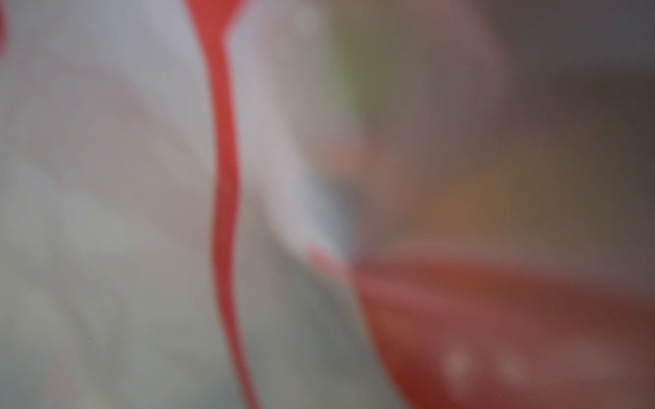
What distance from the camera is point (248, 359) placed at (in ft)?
0.269

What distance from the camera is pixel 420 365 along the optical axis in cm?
8.8

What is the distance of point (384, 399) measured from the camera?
135 mm

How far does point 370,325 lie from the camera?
0.095m

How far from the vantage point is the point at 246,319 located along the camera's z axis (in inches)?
3.83

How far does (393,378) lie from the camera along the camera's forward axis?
0.241ft

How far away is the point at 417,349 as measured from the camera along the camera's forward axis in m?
0.088
